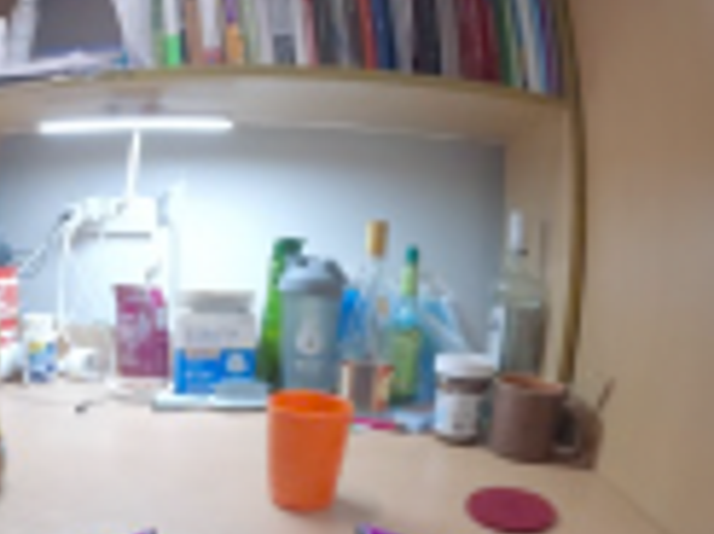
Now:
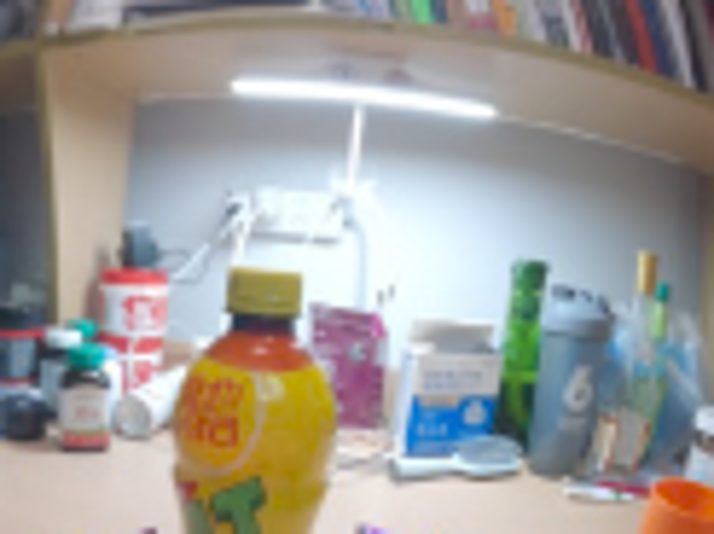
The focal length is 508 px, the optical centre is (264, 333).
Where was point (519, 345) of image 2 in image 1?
[276, 307]
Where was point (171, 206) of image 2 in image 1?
[27, 214]
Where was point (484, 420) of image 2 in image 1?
[245, 368]
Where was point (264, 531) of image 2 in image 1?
out of view
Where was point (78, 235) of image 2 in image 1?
out of view
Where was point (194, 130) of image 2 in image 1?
[45, 153]
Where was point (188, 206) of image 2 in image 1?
[42, 214]
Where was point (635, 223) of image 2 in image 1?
[429, 199]
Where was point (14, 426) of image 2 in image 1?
out of view
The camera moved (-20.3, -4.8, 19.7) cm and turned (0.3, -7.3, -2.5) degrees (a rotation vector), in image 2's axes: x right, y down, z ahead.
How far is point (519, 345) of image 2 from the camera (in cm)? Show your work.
Match in image 1: (276, 307)
Lens distortion: too large to triangulate
Depth by eye ≈ 57.9 cm
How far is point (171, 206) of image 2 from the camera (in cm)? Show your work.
Match in image 1: (27, 214)
Lens distortion: too large to triangulate
Depth by eye ≈ 84.7 cm
